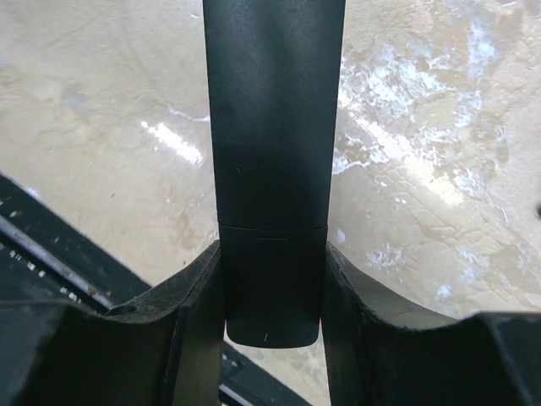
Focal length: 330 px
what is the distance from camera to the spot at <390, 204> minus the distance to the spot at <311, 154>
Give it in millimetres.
95 mm
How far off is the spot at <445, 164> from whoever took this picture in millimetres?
195 mm
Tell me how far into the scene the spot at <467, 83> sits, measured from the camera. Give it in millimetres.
185 mm
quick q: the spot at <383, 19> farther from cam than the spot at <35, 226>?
no
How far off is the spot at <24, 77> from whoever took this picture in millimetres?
200 mm
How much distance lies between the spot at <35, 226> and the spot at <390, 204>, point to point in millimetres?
235 mm
